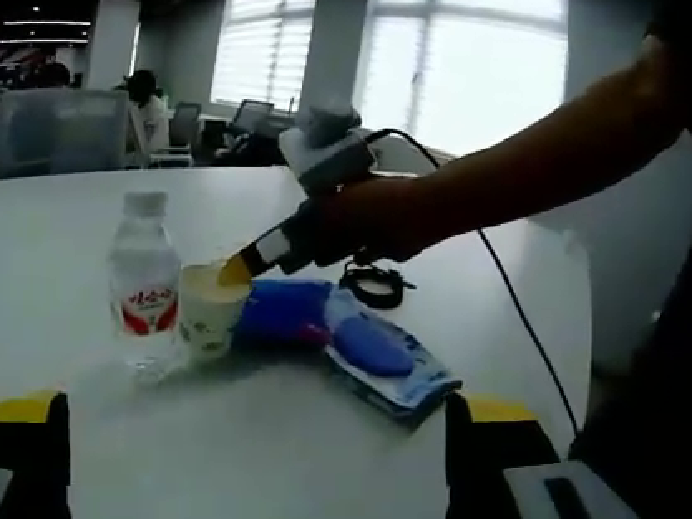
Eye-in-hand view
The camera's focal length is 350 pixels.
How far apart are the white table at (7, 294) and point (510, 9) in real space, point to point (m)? 2.745 m.
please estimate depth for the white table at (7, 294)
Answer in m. 0.283 m.
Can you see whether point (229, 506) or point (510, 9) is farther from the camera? Point (510, 9).
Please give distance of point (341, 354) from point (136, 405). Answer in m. 0.214 m.
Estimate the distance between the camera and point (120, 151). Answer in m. 0.908 m.
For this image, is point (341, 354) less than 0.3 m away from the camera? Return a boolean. False
